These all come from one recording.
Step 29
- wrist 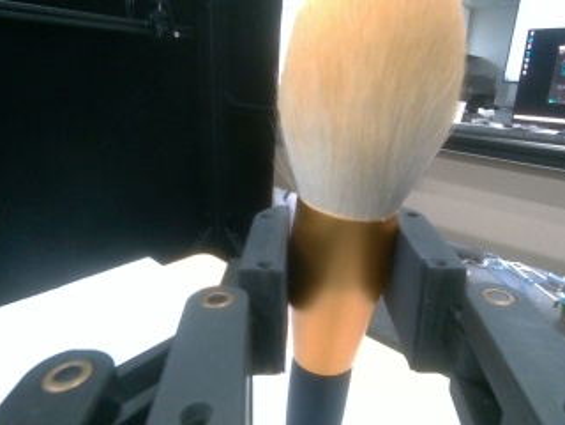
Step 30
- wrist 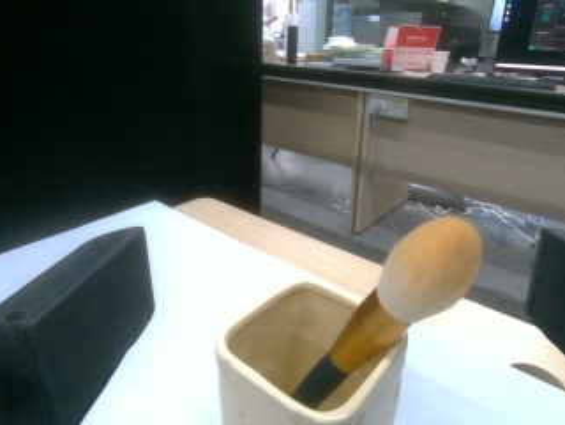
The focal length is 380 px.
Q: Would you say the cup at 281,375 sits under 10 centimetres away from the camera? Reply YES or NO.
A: NO
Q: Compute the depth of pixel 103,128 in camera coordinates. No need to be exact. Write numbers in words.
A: one hundred twenty-nine centimetres
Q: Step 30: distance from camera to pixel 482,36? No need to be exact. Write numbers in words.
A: three hundred sixty centimetres
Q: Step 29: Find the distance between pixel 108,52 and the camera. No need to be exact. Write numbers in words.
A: one hundred sixteen centimetres
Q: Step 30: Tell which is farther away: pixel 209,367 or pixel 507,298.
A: pixel 507,298
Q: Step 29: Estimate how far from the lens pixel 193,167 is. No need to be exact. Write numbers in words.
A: one hundred forty-eight centimetres
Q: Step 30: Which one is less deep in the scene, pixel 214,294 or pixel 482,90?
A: pixel 214,294
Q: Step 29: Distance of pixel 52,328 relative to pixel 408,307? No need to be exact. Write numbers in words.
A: forty-four centimetres
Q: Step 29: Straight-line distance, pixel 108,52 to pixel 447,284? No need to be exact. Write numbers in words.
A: one hundred thirty-two centimetres
